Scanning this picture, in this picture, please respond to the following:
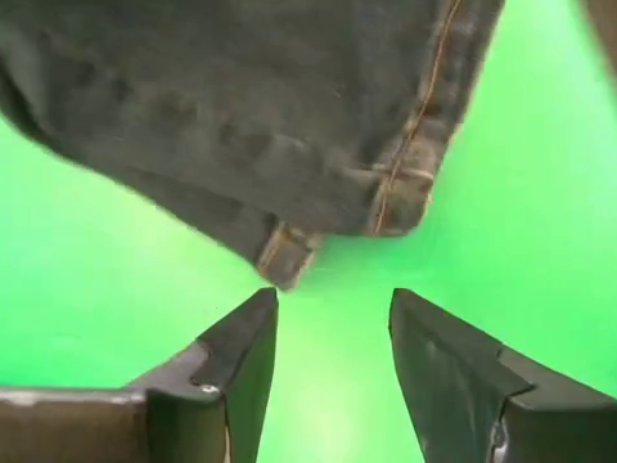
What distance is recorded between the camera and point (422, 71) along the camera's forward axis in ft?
0.510

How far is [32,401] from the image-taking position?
3.4 centimetres

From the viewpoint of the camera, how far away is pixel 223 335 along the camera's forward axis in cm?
7.5

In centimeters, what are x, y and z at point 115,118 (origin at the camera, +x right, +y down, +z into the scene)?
(-7.6, -4.4, 15.8)

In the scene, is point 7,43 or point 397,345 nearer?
point 397,345

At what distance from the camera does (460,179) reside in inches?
6.76

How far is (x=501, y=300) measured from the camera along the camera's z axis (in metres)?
0.177

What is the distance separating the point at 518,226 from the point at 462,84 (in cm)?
6.2

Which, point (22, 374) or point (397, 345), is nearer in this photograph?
point (397, 345)

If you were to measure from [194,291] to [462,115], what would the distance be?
0.127m

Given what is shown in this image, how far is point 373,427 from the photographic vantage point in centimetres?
18.4

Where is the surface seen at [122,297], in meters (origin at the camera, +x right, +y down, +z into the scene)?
(-0.080, 0.029, 0.174)

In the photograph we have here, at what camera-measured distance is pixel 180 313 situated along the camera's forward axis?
0.570 feet

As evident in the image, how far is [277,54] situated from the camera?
0.161 m

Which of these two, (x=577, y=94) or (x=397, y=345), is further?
(x=577, y=94)

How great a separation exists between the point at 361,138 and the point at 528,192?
0.073 meters

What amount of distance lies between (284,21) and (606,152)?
0.448 feet

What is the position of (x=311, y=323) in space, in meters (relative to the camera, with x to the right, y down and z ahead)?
(0.001, 0.039, 0.177)

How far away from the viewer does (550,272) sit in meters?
0.177

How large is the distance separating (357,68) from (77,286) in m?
0.146

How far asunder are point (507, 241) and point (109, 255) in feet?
0.542
